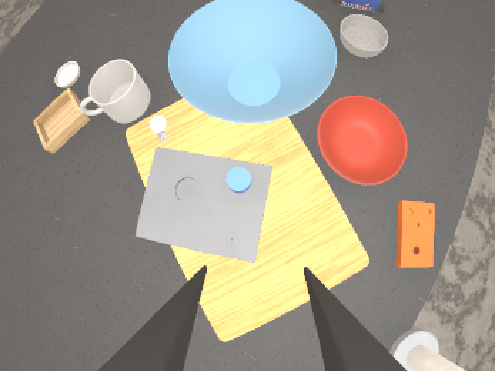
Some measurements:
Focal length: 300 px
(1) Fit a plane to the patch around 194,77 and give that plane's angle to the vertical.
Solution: 38°
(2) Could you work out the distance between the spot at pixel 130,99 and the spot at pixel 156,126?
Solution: 6.3 cm
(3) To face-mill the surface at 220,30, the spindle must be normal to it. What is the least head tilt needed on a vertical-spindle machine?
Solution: 52°
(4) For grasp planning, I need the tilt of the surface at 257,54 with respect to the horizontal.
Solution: 45°
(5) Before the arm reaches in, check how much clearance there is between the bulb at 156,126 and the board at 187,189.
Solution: 1.0 cm
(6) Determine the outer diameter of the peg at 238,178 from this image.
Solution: 3.7 cm
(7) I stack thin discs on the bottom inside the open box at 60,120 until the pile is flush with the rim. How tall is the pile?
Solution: 2.3 cm
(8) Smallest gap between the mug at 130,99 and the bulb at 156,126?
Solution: 3.4 cm
